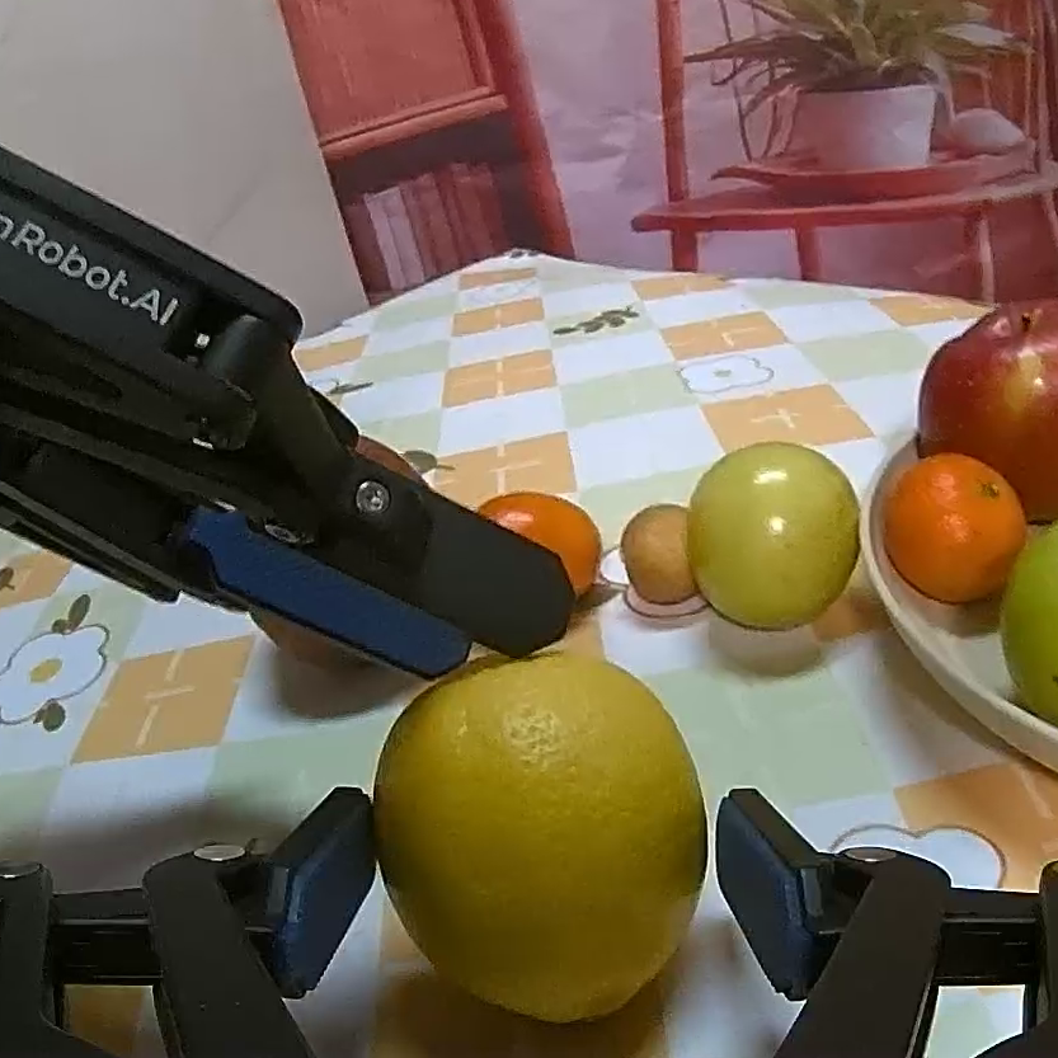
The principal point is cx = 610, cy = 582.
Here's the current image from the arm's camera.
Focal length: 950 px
<question>With axes x forward, y left, z up, give the vector in cm that goes from the camera to the yellow lemon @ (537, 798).</question>
<answer>(11.7, 0.1, -2.6)</answer>
<question>From the gripper camera's point of view, where exactly is the dark red apple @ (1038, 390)? Please answer with x, y, z in cm using the axes x forward, y left, z up.</question>
<answer>(21.2, -12.3, 5.0)</answer>
<question>What is the position of the tangerine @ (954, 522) in cm, measured from the camera along the axes x forward, y left, z up?</question>
<answer>(21.0, -9.6, 1.6)</answer>
